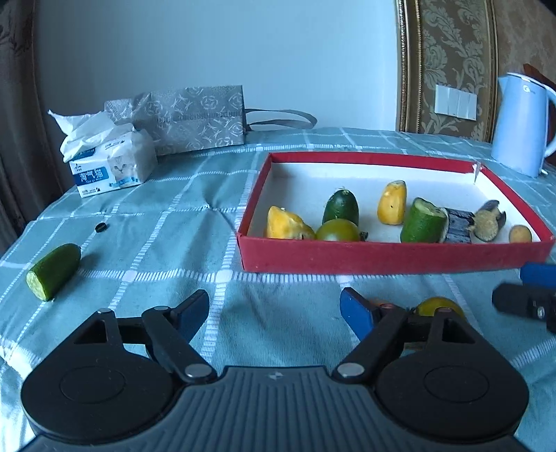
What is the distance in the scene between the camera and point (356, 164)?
0.320 metres

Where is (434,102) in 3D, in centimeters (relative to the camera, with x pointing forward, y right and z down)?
(58.8, 46.6, -37.8)

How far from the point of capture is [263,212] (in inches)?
9.76

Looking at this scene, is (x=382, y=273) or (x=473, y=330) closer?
(x=473, y=330)

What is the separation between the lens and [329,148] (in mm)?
435

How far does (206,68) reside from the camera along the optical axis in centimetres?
62.4

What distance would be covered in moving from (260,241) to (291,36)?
67.6 centimetres

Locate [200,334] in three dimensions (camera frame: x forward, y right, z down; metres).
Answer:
(0.151, -0.047, 0.065)

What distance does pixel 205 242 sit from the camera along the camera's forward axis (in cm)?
23.0

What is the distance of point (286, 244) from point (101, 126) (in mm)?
360

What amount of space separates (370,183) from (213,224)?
0.196m

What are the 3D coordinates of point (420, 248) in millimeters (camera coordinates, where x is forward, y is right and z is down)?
(161, 102, 12)

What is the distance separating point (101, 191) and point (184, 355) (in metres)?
0.402

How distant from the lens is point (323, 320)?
0.156 metres

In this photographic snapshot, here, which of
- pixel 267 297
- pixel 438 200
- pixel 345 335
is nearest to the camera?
pixel 345 335

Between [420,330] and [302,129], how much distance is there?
21.57 inches

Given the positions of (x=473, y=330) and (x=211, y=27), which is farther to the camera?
(x=211, y=27)

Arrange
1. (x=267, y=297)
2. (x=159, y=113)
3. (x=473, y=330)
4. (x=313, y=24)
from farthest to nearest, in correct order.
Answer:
(x=313, y=24), (x=159, y=113), (x=267, y=297), (x=473, y=330)

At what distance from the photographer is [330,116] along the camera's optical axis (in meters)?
0.697

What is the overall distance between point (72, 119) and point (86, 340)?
15.60 inches

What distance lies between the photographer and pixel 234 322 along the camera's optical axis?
0.159 m

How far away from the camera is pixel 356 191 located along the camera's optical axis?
0.955ft
